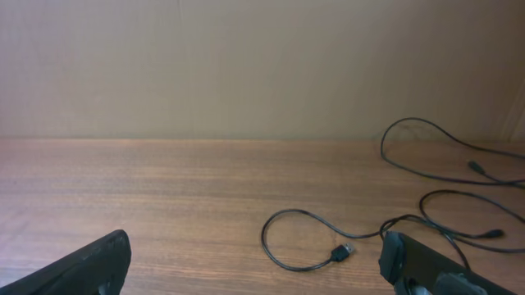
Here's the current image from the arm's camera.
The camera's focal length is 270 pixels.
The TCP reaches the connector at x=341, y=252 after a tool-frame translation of 3.8 in to the right, 7.0 in down and 6.5 in forward.
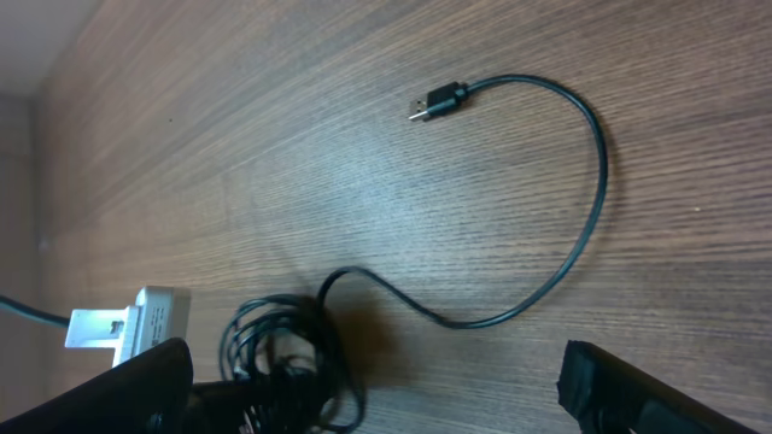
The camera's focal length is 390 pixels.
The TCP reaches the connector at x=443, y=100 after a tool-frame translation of 1.2 in to the right, 1.6 in up and 5.6 in forward.
